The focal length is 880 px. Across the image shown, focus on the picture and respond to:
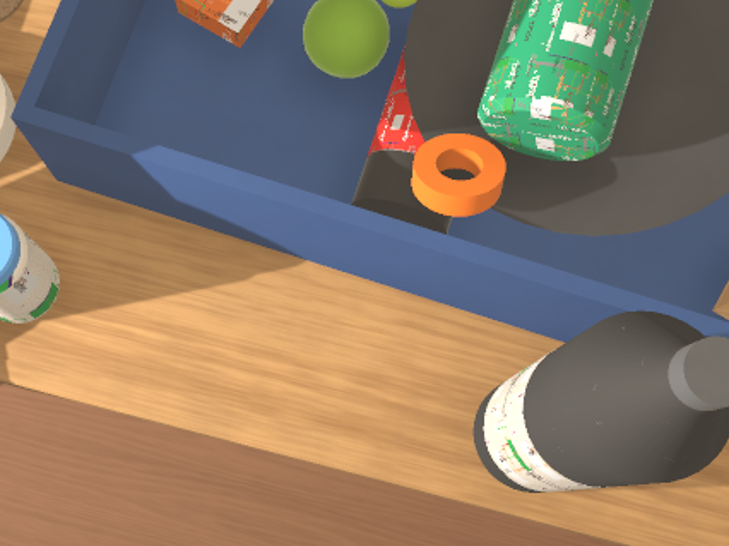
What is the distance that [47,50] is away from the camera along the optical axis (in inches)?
24.11

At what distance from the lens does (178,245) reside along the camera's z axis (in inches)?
27.78

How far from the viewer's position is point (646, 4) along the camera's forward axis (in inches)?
23.85

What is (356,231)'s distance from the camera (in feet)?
1.987

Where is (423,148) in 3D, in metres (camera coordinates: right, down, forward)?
(0.040, -0.086, 0.626)

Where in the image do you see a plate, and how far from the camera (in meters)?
[681, 79], 0.661 meters

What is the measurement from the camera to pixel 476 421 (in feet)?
2.213

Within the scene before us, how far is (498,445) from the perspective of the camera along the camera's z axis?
1.990 ft

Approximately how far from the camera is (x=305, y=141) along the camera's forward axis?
0.734 meters

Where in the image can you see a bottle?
(615,408)

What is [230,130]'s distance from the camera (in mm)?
731
